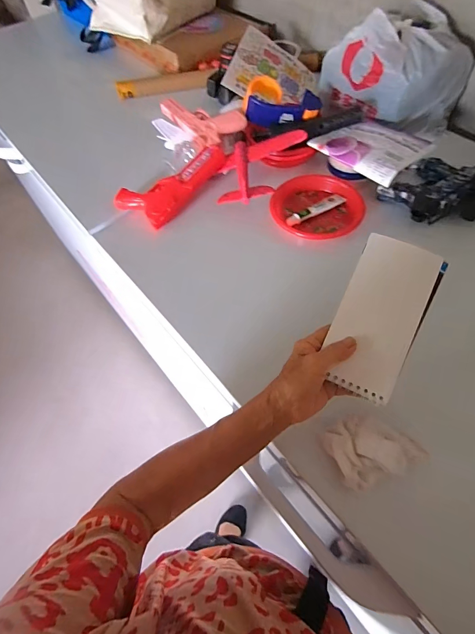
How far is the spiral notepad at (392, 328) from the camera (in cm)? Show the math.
Opposite edges: (414, 245), (348, 391)
True size ≈ 17.8 cm
Apparent size = √((414 - 348)² + (391 - 245)²) = 160 px
Focal length ≈ 330 px
Depth = focal length · true size / apparent size = 330 · 17.8 / 160 = 36.7 cm
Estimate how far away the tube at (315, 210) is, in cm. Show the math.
Opposite edges: (286, 223), (343, 197)
True size ≈ 11.3 cm
Apparent size = √((343 - 286)² + (223 - 197)²) = 63 px
Depth = focal length · true size / apparent size = 330 · 11.3 / 63 = 59.2 cm
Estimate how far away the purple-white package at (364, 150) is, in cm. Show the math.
Opposite edges: (309, 144), (435, 139)
True size ≈ 22.7 cm
Apparent size = √((435 - 309)² + (144 - 139)²) = 126 px
Depth = focal length · true size / apparent size = 330 · 22.7 / 126 = 59.5 cm
